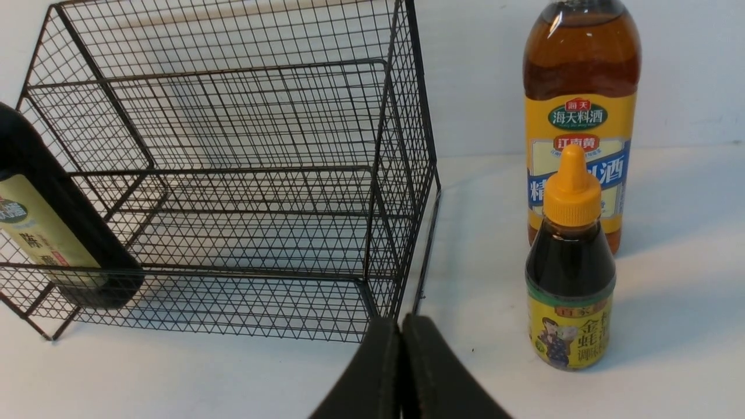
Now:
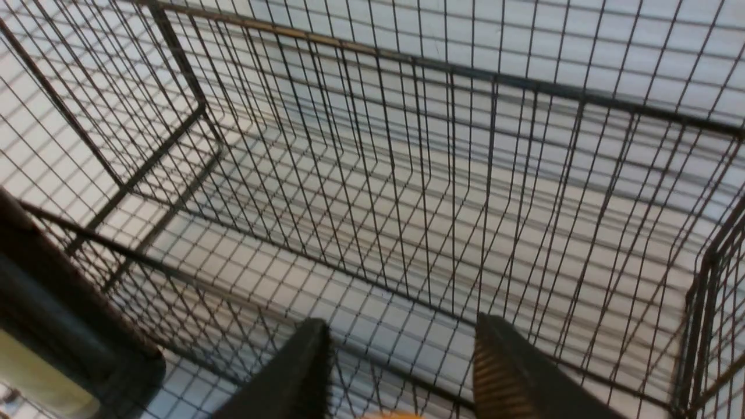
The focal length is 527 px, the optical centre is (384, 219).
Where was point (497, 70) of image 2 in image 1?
[311, 95]
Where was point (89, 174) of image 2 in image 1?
hidden
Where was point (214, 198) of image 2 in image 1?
[167, 215]
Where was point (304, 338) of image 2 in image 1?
on the gripper
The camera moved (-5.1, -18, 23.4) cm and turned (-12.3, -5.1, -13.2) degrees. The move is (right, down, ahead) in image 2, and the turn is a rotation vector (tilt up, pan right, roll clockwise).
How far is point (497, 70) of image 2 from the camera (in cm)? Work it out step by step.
Match in image 1: (311, 95)
Lens distortion: small
Without the rotation = (311, 95) rotated by (12.3, 5.1, 13.2) degrees = (400, -40)
Shift in y = -40 − 70 = -110 px
Pixels from centre = -40 − 219 = -259 px
Depth = (focal length × move down − pixels from centre × move ahead) ÷ shift = (527 × (-18) − (-259) × 23.4) ÷ (-110) = (-9486 − (-6060.6)) ÷ (-110) = -3425.4 ÷ (-110) = 31.1 cm
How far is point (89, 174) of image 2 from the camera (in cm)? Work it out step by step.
Match in image 1: hidden, so can't triangulate
Depth by eye ≈ 44.9 cm
